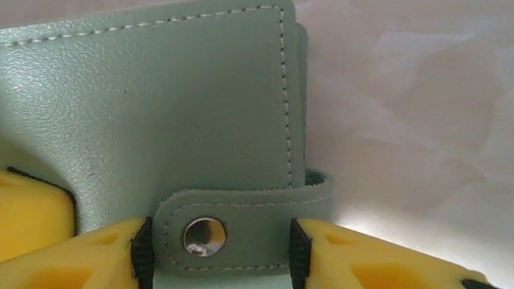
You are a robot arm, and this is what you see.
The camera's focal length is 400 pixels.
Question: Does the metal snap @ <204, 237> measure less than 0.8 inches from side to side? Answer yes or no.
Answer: yes

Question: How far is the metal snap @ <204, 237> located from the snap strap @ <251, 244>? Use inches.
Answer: 0.5 inches

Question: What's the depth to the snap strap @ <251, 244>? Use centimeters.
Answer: 9.5 centimeters

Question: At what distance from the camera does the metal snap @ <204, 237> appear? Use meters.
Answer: 0.094 meters

